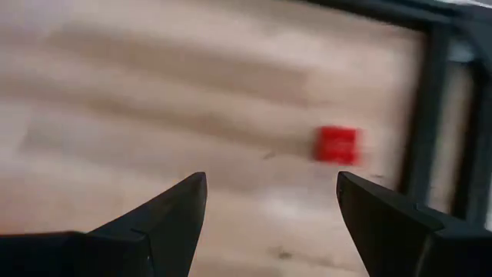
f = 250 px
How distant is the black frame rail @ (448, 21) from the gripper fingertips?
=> 24.4 centimetres
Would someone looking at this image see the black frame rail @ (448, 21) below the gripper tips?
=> no
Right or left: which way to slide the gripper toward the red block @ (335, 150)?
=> right
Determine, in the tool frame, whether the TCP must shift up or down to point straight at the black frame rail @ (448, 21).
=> up
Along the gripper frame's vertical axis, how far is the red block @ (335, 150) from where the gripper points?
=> 2.8 centimetres down
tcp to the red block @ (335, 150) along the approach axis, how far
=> 9.9 centimetres
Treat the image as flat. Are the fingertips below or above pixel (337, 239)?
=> above
